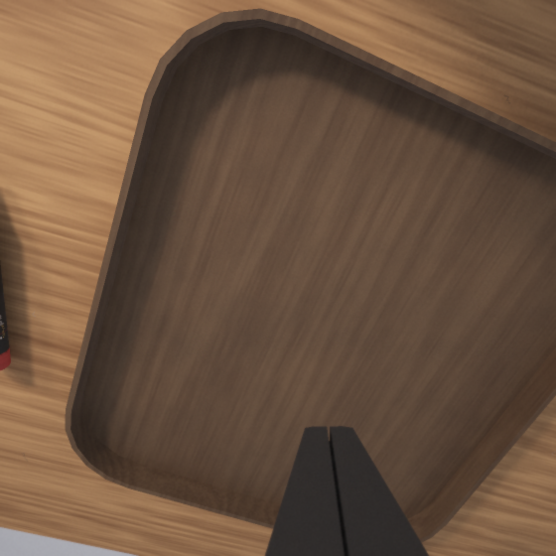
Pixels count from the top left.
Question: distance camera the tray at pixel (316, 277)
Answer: 24.5 centimetres

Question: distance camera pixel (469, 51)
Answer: 20.0 centimetres

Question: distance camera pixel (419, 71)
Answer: 20.4 centimetres

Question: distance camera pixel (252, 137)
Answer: 21.4 centimetres

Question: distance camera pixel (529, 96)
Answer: 20.8 centimetres

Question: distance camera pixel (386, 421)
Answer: 28.9 centimetres

